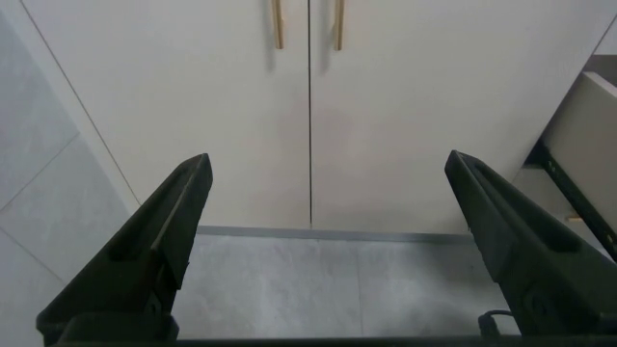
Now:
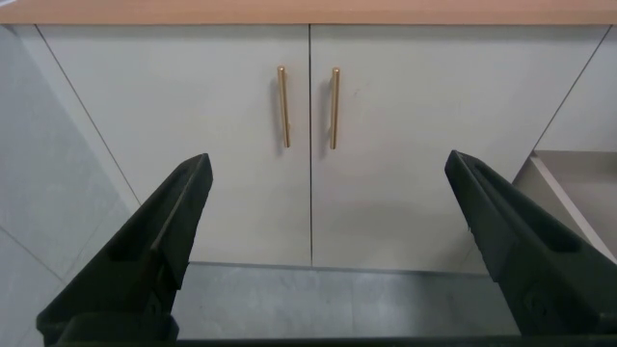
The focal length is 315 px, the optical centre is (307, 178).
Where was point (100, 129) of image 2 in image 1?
[47, 35]
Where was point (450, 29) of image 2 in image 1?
out of view
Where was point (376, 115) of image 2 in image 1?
[393, 1]
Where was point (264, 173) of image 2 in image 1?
[253, 97]
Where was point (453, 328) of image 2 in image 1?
[474, 299]
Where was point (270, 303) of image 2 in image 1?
[263, 274]
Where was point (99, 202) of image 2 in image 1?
[53, 137]
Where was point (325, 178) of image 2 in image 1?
[327, 103]
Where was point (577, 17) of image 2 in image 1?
out of view
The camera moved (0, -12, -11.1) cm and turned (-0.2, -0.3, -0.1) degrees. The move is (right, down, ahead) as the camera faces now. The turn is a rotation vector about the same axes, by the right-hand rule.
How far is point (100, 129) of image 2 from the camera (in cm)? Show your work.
Same point in image 1: (47, 35)
Lens distortion: small
Corrected for the turn = (47, 35) rotated by (0.2, 0.3, 0.1) degrees = (50, 34)
Shift in y = 34 - 129 = -95 px
Pixels from centre = 34 - 178 = -144 px
Depth = (focal length × move down - pixels from centre × move ahead) / shift = (315 × (-12) - (-144) × (-11.1)) / (-95) = (-3780 - 1598.4) / (-95) = -5378.4 / (-95) = 56.6 cm
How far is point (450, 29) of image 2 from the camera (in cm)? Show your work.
Same point in image 1: out of view, so can't triangulate
Estimated depth ≈ 39.5 cm
